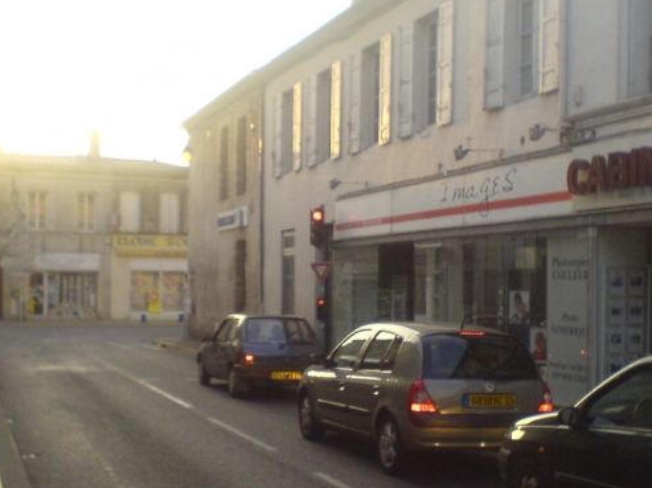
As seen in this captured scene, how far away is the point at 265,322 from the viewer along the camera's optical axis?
17371 millimetres

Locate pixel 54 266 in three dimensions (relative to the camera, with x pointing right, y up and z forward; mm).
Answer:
(-13793, -1140, 49071)

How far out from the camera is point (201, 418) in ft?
45.3

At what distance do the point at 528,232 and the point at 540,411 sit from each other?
609cm

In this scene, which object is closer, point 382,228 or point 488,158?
point 488,158

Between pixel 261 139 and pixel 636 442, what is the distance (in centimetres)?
2319

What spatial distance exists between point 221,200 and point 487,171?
17.4m

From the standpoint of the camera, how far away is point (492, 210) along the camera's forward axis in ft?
52.8

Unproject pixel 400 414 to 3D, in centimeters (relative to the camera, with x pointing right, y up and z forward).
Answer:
(73, -167, 947)

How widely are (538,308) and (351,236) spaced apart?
7.33 m

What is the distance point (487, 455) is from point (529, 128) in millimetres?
6154

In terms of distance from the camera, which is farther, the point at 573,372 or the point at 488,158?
the point at 488,158

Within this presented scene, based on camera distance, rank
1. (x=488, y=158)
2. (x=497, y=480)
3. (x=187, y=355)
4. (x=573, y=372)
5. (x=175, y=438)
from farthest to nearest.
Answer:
(x=187, y=355) > (x=488, y=158) > (x=573, y=372) > (x=175, y=438) > (x=497, y=480)

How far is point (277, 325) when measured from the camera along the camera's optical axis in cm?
1736

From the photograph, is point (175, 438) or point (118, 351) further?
point (118, 351)

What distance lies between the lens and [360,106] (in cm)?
2198

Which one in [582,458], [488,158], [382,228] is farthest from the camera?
[382,228]

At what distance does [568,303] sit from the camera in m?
14.3

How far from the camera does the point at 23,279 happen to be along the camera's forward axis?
156 feet

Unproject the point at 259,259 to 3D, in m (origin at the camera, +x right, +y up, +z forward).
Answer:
(-1.93, -0.47, 28.36)

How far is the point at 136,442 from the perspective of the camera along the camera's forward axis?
37.8 feet

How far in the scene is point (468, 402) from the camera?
30.7ft

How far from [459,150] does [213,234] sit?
17.5 m
